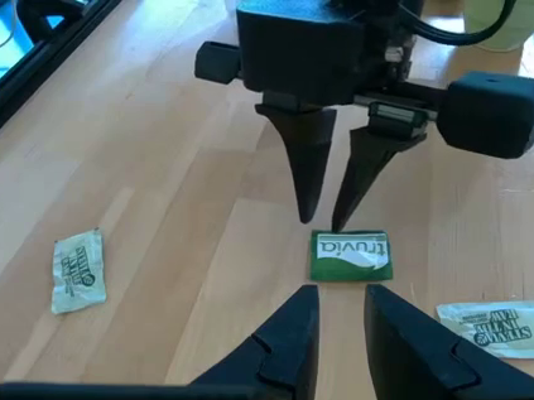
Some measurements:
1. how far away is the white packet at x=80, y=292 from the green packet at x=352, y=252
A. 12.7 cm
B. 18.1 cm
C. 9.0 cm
B
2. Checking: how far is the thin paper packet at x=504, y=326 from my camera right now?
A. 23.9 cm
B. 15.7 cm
A
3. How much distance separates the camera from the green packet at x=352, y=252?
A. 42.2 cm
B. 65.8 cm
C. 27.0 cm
C
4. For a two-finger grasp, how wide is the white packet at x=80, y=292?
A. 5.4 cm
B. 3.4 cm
B
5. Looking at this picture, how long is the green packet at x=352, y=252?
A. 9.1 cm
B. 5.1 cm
B
